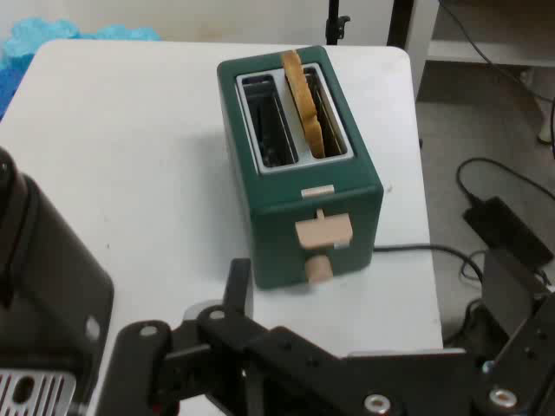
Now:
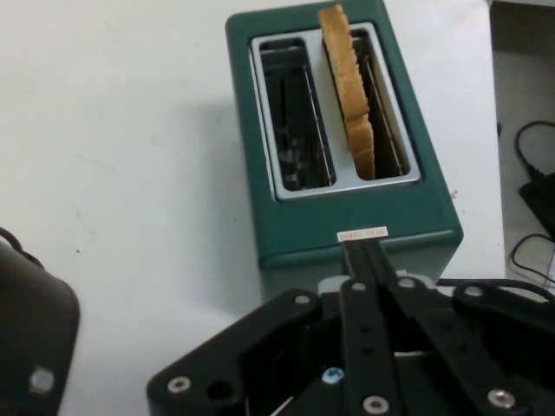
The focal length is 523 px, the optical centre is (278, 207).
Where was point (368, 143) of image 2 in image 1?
[318, 135]
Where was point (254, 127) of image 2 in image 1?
[241, 131]
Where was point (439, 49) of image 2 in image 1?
[373, 89]
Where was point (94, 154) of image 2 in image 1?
[115, 175]
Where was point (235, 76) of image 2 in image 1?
[226, 101]
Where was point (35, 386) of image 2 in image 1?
[89, 331]
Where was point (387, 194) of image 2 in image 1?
[332, 166]
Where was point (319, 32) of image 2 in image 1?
[282, 69]
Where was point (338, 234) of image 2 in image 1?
[302, 191]
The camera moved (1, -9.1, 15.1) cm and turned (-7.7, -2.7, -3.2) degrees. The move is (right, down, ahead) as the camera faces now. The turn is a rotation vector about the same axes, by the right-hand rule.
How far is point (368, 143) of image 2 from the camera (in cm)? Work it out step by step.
Match in image 1: (318, 135)
Lens distortion: small
Without the rotation = (318, 135) rotated by (7.7, 2.7, 3.2) degrees = (351, 64)
Shift in y = 64 - 143 = -79 px
Pixels from centre = 64 - 207 = -143 px
Depth = (focal length * move down - pixels from centre * move ahead) / shift = (523 * (-9.1) - (-143) * 15.1) / (-79) = (-4759.3 - (-2159.3)) / (-79) = -2600 / (-79) = 32.9 cm
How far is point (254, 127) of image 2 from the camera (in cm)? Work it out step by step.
Match in image 1: (241, 131)
Lens distortion: small
Without the rotation = (241, 131) rotated by (7.7, 2.7, 3.2) degrees = (271, 56)
Shift in y = 56 - 127 = -71 px
Pixels from centre = 56 - 207 = -151 px
Depth = (focal length * move down - pixels from centre * move ahead) / shift = (523 * (-9.1) - (-151) * 15.1) / (-71) = (-4759.3 - (-2280.1)) / (-71) = -2479.2 / (-71) = 34.9 cm
